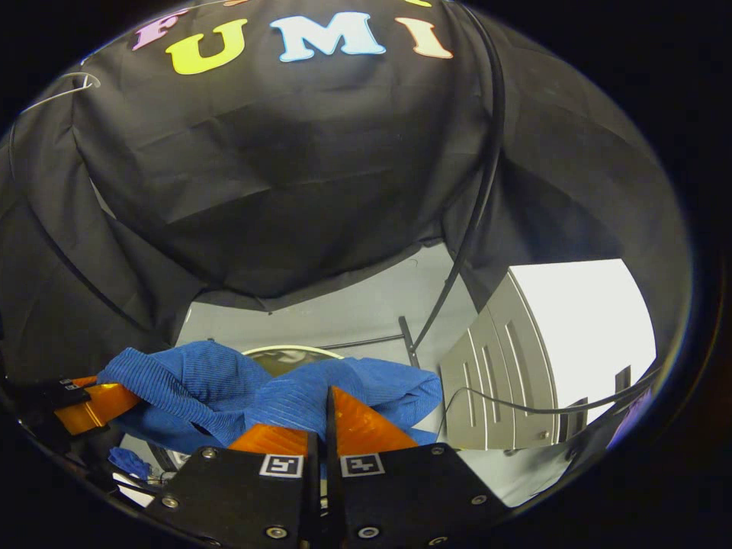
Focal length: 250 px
Input: Where along the depth axis is the surface at (x=427, y=126), counting from the camera? Report lengths in meters. Tell me briefly.
Output: The camera is 0.723 m from the surface at (x=427, y=126).
Input: Nearer to camera: the surface at (x=343, y=398), or the surface at (x=237, y=297)? Tell me briefly.
Output: The surface at (x=343, y=398) is closer to the camera.
Input: Of the surface at (x=388, y=132) and the surface at (x=486, y=424), which lies nearer to the camera? Tell me briefly.
Output: The surface at (x=486, y=424) is closest.
Input: distance camera the surface at (x=428, y=184)
Report lengths in meters. Tell me briefly.
Output: That's 0.903 m.
